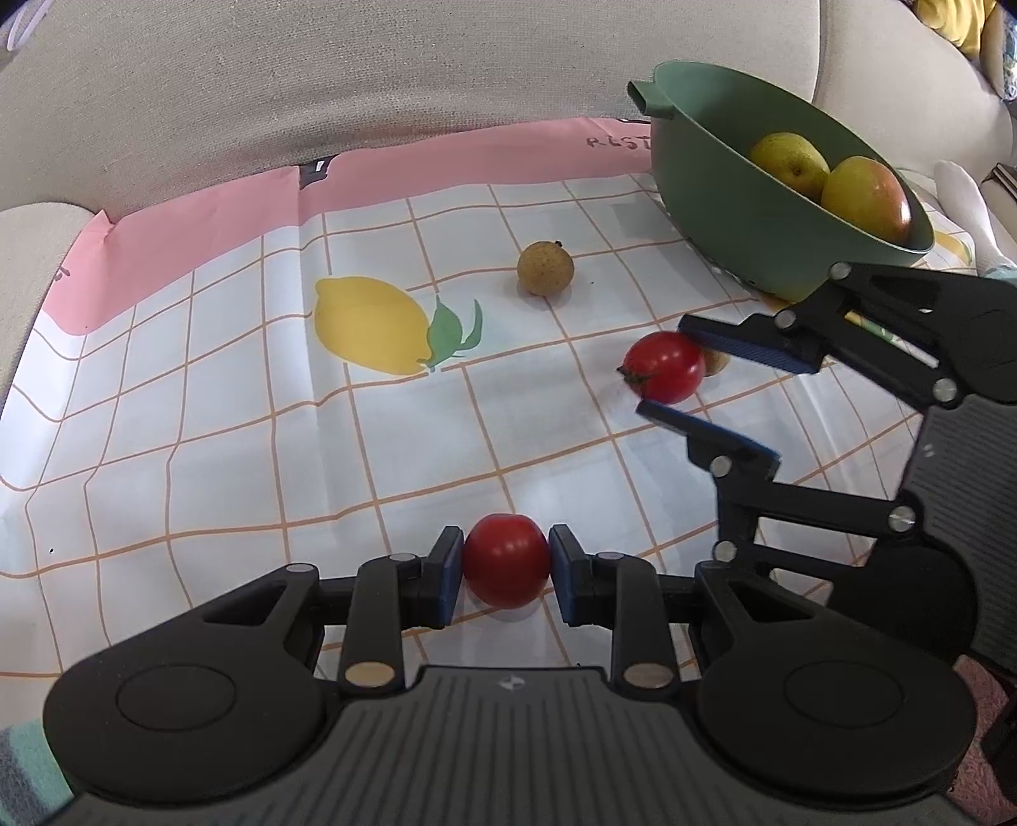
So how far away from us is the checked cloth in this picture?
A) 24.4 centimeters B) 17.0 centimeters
B
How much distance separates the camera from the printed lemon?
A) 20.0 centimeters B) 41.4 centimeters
A
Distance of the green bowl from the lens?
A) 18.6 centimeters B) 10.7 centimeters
A
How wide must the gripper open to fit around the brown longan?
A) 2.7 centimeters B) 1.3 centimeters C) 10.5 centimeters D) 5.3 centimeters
A
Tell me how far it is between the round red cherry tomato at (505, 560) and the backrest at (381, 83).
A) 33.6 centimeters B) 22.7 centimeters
A
